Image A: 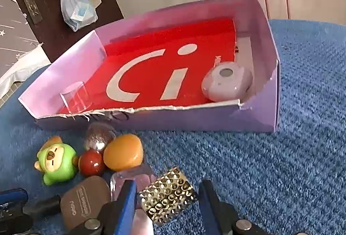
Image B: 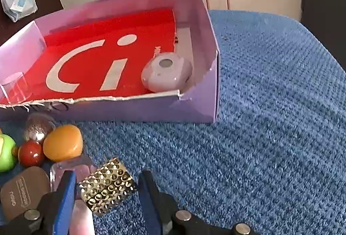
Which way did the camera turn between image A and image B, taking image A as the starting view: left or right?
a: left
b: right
b
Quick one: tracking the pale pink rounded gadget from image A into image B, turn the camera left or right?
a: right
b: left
b
